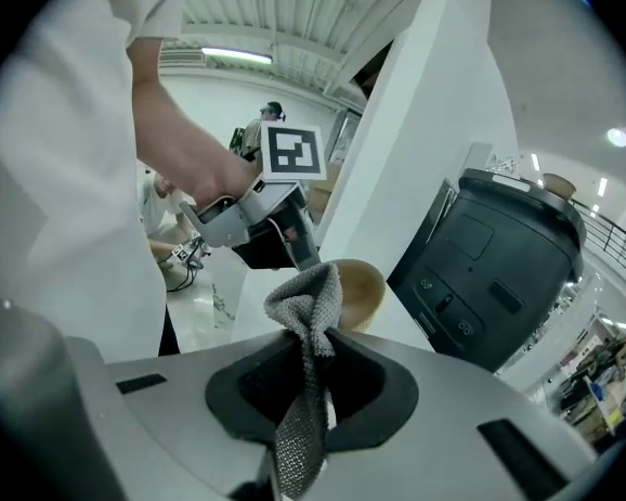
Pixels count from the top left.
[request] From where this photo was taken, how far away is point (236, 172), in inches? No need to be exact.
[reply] It's about 6 inches away.
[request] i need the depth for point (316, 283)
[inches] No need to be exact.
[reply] It's roughly 4 inches from the lens.
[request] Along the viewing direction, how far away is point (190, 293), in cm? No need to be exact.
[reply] It's 111 centimeters away.
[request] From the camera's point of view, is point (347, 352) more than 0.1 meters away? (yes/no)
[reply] no
